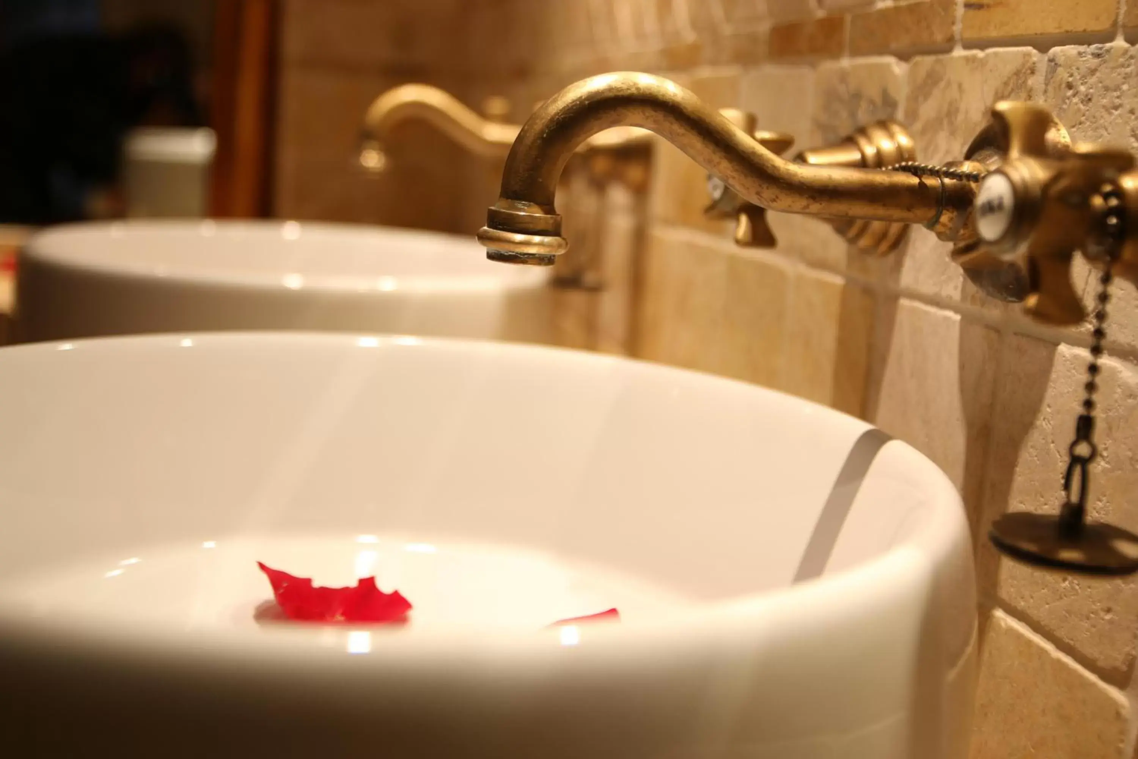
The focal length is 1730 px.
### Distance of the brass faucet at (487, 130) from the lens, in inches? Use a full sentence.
The distance from the camera to the brass faucet at (487, 130) is 40.2in.

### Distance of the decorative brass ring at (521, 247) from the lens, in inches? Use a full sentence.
The distance from the camera to the decorative brass ring at (521, 247) is 22.0in.

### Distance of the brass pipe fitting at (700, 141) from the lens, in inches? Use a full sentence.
The distance from the camera to the brass pipe fitting at (700, 141) is 22.2in.

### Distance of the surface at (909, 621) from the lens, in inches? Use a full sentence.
The distance from the camera to the surface at (909, 621) is 18.8in.

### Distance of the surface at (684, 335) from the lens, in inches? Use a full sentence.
The distance from the camera to the surface at (684, 335) is 37.0in.

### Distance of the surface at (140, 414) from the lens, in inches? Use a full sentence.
The distance from the camera to the surface at (140, 414) is 26.4in.

